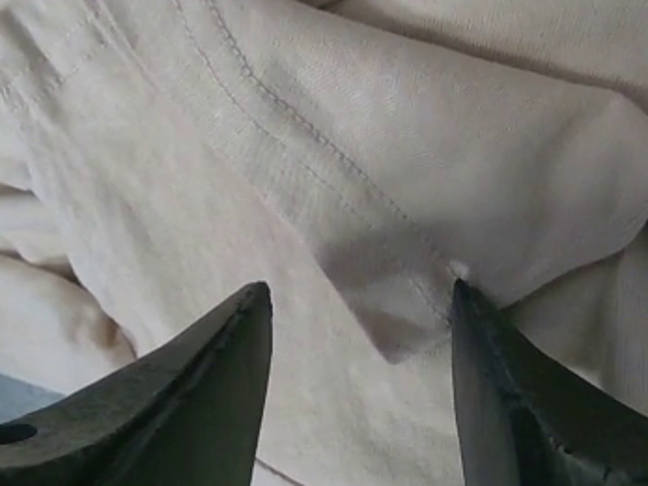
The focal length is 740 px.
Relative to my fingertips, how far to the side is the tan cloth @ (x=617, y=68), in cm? 4.4 centimetres right
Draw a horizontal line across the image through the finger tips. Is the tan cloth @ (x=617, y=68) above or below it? above
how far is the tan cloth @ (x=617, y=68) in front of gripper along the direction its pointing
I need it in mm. 15 millimetres
